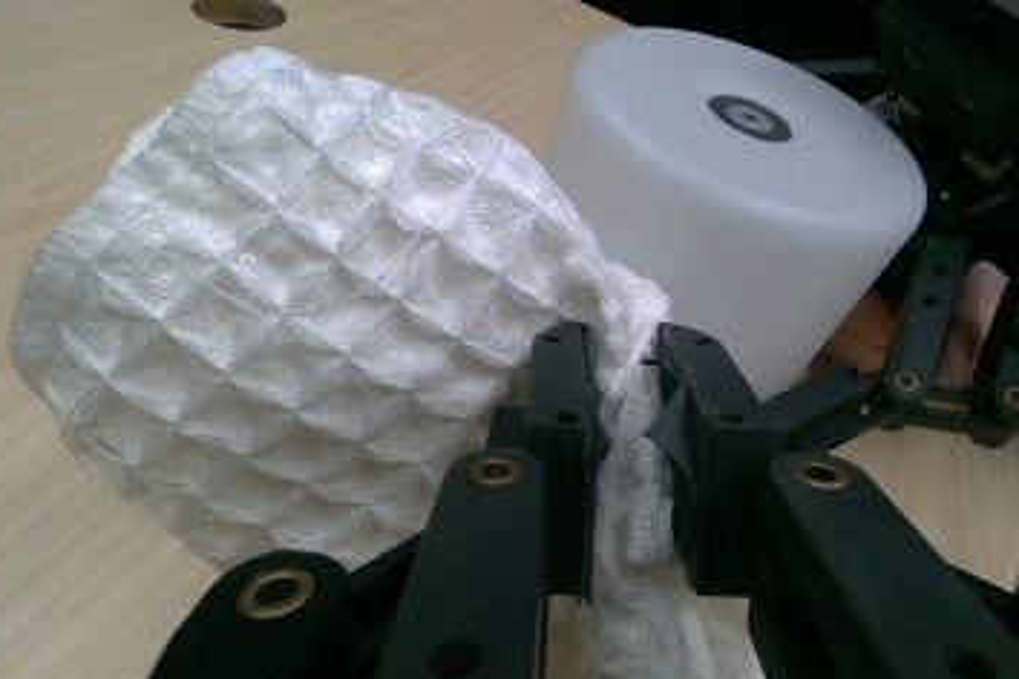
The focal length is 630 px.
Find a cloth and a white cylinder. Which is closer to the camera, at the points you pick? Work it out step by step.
Cloth: at (318, 260), depth ≈ 8.6 cm
White cylinder: at (741, 182), depth ≈ 11.3 cm
Depths: 8.6 < 11.3
Closer: cloth
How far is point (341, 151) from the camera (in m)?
0.09
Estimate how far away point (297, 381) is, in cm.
8.9
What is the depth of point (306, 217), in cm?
8.5
